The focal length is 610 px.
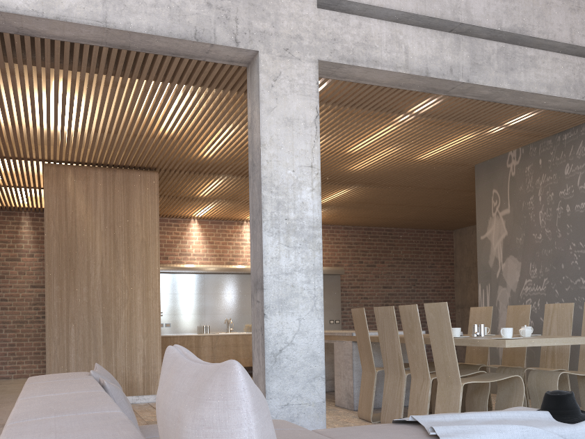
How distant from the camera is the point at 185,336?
37.1 ft

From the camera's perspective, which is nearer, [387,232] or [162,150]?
[162,150]

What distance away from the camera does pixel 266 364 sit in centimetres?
477

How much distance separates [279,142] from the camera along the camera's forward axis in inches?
202

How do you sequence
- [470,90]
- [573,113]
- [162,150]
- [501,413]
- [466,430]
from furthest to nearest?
[162,150], [573,113], [470,90], [501,413], [466,430]

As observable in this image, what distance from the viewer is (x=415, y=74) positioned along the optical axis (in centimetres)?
573

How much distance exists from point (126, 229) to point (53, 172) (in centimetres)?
116

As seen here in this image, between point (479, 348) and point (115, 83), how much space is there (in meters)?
4.71

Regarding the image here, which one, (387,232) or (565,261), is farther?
(387,232)

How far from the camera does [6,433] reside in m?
1.44

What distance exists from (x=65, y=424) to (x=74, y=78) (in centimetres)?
473

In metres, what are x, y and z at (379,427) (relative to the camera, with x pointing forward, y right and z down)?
(3.25, 0.48, 1.15)

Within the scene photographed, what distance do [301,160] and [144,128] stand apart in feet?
8.55

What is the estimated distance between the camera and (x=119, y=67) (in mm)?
5470

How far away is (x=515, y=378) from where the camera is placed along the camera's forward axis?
4.96 meters

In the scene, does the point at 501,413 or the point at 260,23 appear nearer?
the point at 501,413

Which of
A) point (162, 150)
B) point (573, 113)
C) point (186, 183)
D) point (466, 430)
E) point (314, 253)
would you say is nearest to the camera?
point (466, 430)

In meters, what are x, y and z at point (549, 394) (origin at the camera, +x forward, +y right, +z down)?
(3.37, 1.47, 0.99)

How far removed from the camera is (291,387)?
4817 millimetres

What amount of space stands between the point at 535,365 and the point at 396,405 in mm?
2810

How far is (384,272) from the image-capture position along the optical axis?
47.0ft

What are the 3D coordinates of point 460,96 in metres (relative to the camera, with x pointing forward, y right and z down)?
(6.28, 1.66, -1.20)

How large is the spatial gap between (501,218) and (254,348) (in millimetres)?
4728
